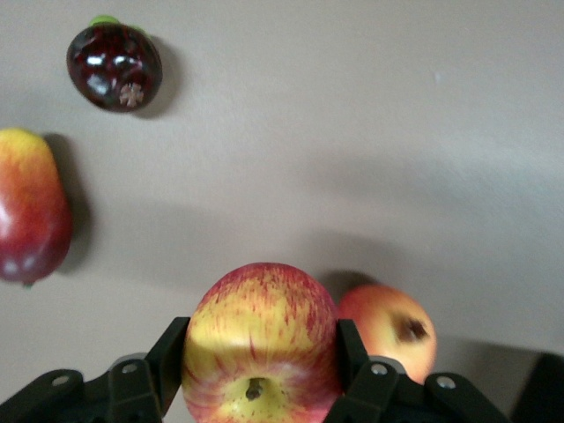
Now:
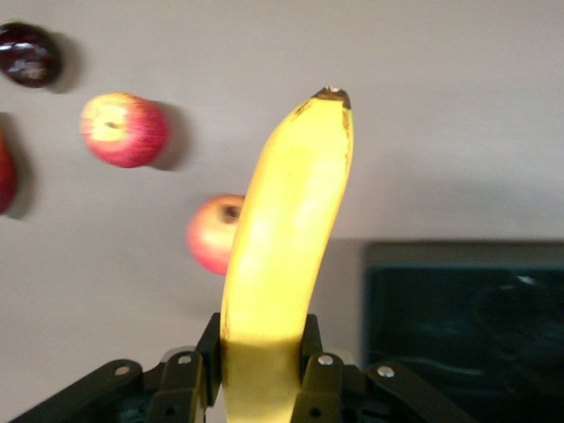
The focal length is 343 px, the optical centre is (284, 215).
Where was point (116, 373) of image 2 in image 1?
on the gripper
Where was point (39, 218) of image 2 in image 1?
[96, 277]
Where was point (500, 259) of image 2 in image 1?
out of view
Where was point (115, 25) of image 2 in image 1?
[239, 37]
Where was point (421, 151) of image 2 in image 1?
out of view
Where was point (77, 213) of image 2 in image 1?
[151, 276]
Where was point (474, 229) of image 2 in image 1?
out of view
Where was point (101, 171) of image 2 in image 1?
[193, 227]
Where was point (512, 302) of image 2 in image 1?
out of view
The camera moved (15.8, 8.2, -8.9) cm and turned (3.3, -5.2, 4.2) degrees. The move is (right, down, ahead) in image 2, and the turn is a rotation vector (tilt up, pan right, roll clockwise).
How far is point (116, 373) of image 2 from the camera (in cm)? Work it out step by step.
Match in image 1: it moves with the camera, so can't triangulate
Depth by eye: about 10.7 cm
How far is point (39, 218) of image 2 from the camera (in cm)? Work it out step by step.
Match in image 1: (96, 277)
Lens distortion: small
With the camera's turn undone = (96, 277) rotated by (-3.3, 5.2, -4.2) degrees = (138, 307)
Disparity in x = 138 - 39 = 99 px
Pixels from centre = 138 - 284 = -146 px
Depth = (focal length * move right - pixels from centre * move ahead) / disparity = (343 * 15.8 - (-146) * (-8.9)) / 99 = (5419.4 - 1299.4) / 99 = 4120 / 99 = 41.6 cm
